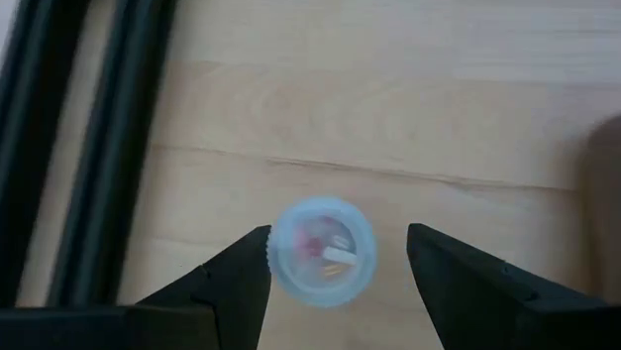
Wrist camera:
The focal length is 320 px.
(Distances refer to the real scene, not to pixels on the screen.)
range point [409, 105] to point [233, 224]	10.2 centimeters
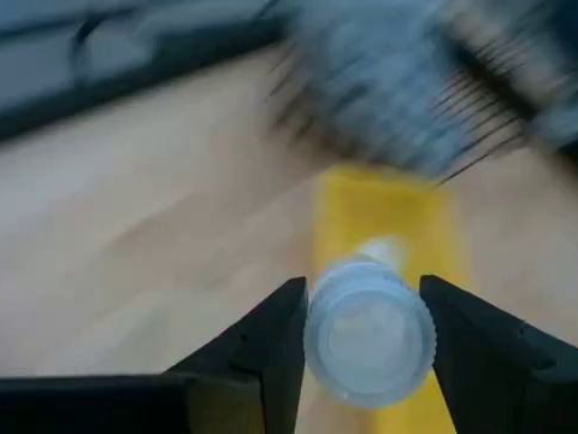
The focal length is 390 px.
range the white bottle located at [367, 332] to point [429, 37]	37.7 centimeters
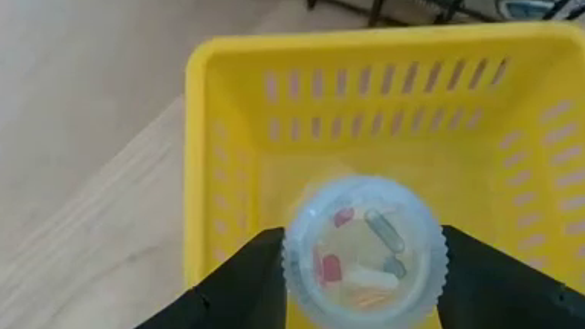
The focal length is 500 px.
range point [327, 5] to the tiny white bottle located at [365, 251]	12.5 centimeters
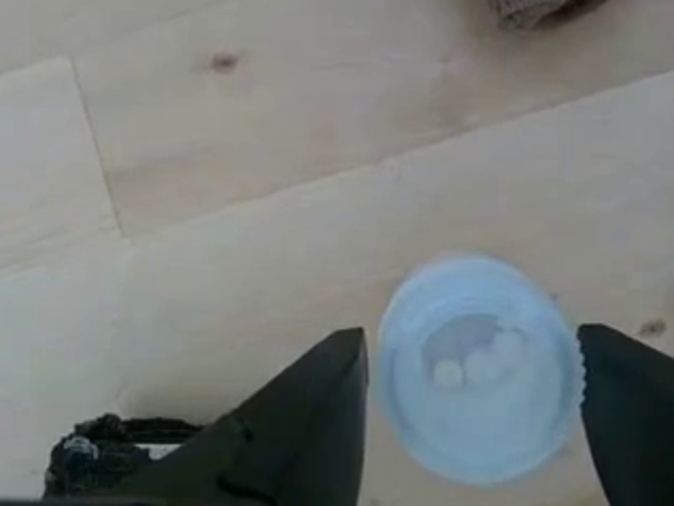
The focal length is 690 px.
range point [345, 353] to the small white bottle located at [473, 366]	2.2 centimeters
